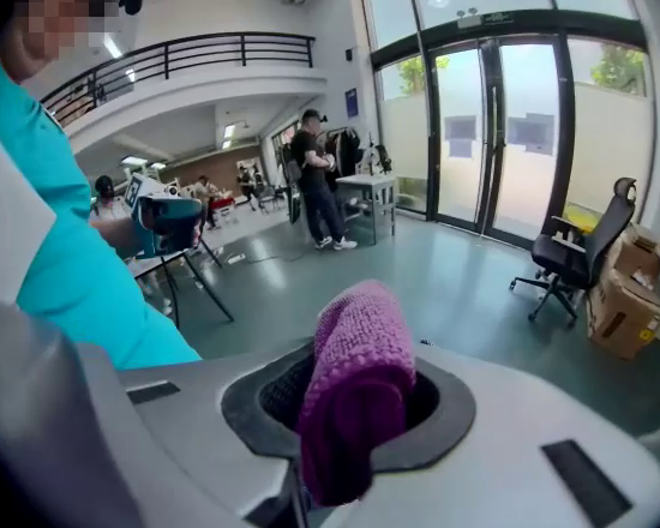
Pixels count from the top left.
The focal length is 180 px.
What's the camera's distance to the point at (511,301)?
41.3 inches

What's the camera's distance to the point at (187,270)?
93.8 inches

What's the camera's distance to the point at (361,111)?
85.4 inches

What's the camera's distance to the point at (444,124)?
62.9 inches

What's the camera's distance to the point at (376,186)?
69.6 inches

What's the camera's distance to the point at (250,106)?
118.0 inches

